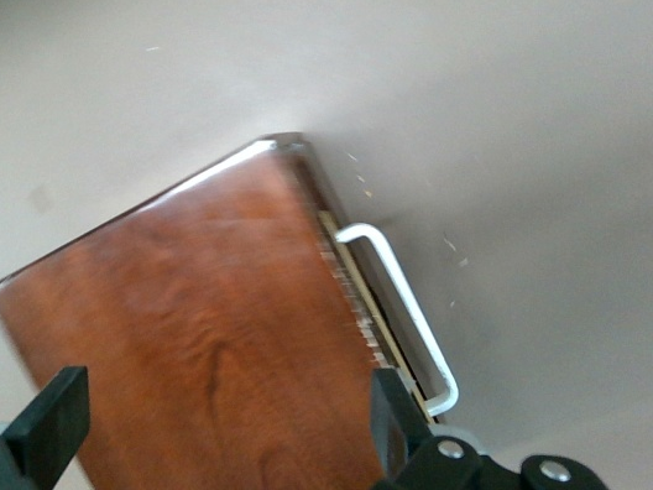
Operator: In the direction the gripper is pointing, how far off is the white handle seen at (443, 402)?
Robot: 20.1 centimetres
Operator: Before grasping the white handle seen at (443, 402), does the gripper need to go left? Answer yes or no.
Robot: No
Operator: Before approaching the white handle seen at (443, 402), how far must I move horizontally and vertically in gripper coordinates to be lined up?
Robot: Right: 15.3 centimetres, down: 11.7 centimetres
